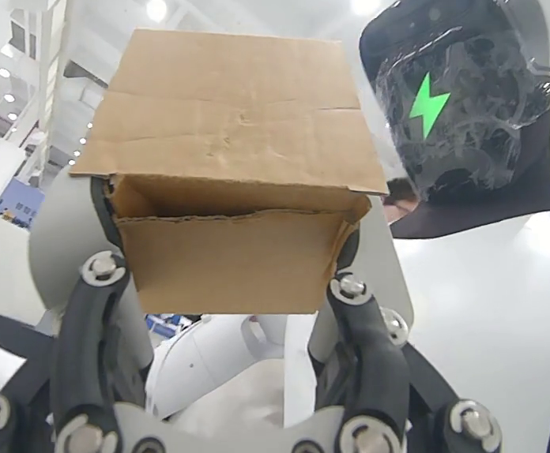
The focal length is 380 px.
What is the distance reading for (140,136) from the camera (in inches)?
4.00

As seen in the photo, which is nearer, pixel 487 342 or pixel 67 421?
pixel 67 421

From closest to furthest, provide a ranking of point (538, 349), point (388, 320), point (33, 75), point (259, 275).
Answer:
point (388, 320)
point (259, 275)
point (538, 349)
point (33, 75)

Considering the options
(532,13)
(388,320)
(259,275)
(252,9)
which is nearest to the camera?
(388,320)

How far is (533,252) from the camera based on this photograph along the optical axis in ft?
1.015

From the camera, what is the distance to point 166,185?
0.321 ft

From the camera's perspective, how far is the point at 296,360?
1.207ft

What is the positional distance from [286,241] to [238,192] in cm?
2.4

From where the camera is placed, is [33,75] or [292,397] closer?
[292,397]

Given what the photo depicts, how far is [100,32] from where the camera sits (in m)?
6.660

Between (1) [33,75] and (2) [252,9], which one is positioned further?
(1) [33,75]

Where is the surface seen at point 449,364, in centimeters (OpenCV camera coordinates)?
(11.1, 8.8, 26.1)

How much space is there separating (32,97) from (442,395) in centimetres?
851.7

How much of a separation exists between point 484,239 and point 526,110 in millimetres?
130

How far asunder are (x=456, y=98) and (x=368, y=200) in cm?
30.0

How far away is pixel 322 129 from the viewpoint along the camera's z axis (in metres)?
0.112

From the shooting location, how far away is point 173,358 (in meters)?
0.516

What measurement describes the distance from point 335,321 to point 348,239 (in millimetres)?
29

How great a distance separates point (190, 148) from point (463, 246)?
298 mm

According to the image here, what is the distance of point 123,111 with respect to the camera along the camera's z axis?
10.7 centimetres

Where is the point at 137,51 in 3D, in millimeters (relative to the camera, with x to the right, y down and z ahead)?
(-49, -63, 126)

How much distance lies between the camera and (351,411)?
0.070 meters

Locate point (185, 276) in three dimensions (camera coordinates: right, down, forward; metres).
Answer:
(-0.029, 0.016, 0.123)
